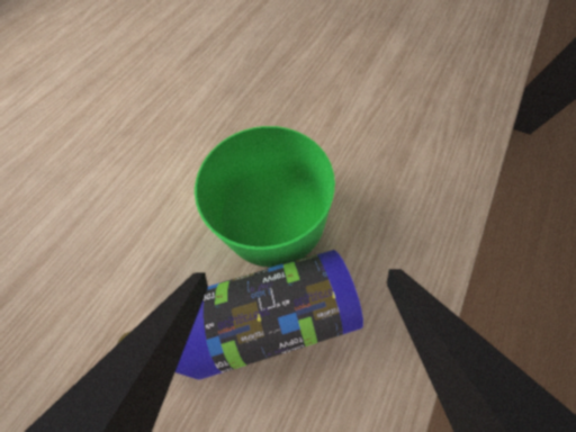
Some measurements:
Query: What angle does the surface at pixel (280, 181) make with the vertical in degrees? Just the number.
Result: 90
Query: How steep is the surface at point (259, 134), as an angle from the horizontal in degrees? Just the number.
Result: 89
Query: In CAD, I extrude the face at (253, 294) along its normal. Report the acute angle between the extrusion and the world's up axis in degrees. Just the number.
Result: 23
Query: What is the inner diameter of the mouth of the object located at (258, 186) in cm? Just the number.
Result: 11
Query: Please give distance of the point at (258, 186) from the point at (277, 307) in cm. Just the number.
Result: 14
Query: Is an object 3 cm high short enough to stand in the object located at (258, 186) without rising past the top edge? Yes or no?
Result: Yes
